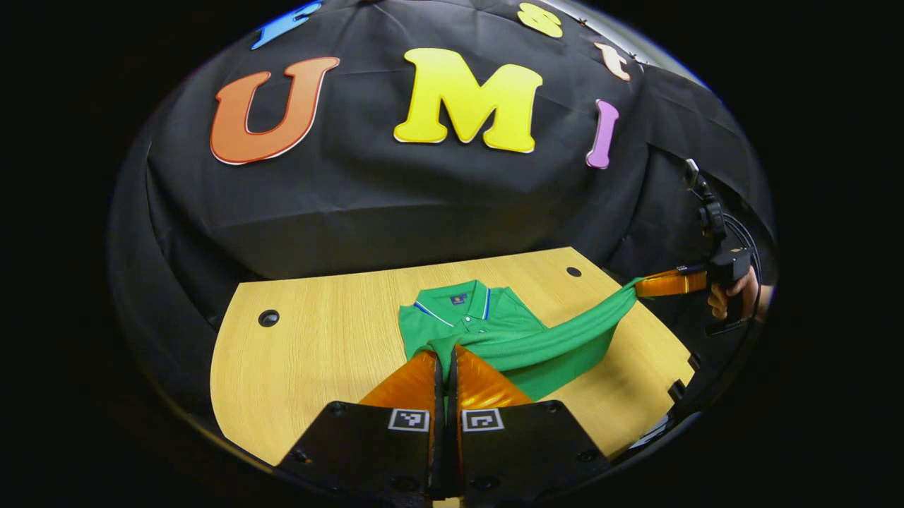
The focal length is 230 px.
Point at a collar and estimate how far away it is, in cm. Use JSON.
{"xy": [434, 304], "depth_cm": 46.3}
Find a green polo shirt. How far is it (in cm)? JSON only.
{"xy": [469, 315], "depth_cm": 44.4}
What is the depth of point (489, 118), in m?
0.410
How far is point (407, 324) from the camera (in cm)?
40.8
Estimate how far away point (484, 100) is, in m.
0.379
